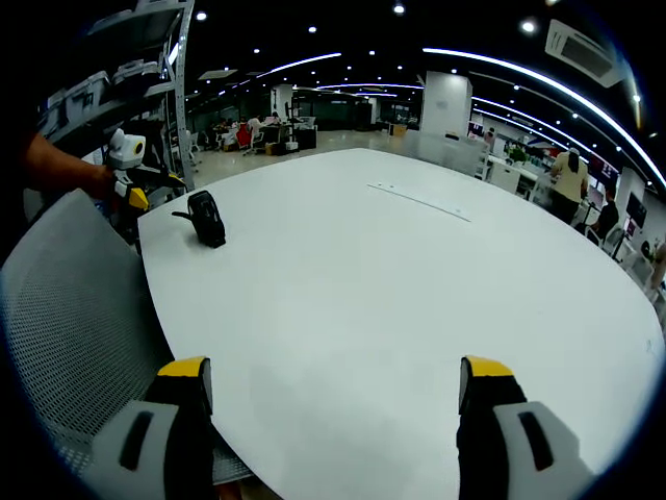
which is nearer, the point at (x=433, y=334) or the point at (x=278, y=125)
Answer: The point at (x=433, y=334)
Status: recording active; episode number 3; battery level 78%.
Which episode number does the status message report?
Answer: The status message reports episode number 3.
distance from camera to the point at (x=416, y=361)?
Answer: 0.2 metres
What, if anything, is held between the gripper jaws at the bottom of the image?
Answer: Nothing; the jaws are empty.
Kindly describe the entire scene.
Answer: A mostly bare white table fills the centre of a fisheye view, with a small black object near its left side and a thin strip lying towards the back. Two yellow-tipped gripper jaws are visible at the bottom, and an arm with a yellow, white and black device appears at the left beside metal shelving. Behind the table is an open office with a dark ceiling, bright linear lights and several people.
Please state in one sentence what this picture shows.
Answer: The picture shows a wide-angle view of a large white table in an office, with a pair of gripper jaws in the foreground.
Please estimate how far the tape measure seen at (x=208, y=219) lies from the point at (x=494, y=124).
Answer: 7.4 metres
Report the depth value at the tape measure seen at (x=208, y=219).
Answer: 0.3 metres
